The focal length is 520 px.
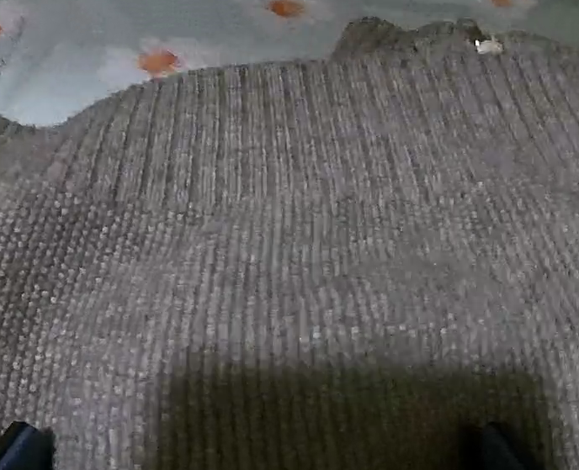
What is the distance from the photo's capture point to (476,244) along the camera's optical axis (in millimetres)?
138

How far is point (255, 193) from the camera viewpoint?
0.152 m

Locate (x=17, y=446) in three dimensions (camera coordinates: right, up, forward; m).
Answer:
(-0.054, -0.041, 0.086)

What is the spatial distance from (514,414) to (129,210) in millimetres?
115

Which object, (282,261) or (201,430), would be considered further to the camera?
(282,261)

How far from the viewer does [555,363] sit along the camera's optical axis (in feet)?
0.373

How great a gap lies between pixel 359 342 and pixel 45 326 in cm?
7.7

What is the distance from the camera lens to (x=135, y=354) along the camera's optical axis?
0.367 ft

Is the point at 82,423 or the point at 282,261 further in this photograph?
the point at 282,261

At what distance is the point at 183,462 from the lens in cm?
9.4

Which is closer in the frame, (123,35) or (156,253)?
(156,253)

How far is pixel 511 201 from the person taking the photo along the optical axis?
0.147m

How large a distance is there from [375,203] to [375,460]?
0.249ft

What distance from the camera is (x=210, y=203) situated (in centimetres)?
14.8

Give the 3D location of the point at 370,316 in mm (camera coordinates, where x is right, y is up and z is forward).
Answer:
(20, -20, 124)

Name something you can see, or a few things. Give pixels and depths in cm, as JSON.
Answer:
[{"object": "big grey chunky-knit sweater", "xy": [352, 324], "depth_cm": 12.2}]

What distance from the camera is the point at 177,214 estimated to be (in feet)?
0.472

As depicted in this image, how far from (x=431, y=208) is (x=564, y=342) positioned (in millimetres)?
55
